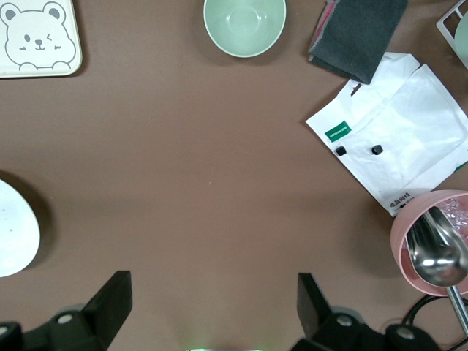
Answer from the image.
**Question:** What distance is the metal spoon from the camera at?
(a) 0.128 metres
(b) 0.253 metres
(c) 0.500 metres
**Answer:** c

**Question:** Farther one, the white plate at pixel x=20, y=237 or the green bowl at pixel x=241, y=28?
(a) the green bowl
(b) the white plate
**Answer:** b

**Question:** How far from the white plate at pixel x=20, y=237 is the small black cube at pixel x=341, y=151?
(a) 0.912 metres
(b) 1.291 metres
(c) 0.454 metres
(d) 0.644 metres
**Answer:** d

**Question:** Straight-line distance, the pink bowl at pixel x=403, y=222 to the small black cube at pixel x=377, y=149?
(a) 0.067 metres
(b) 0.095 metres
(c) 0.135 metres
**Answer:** c

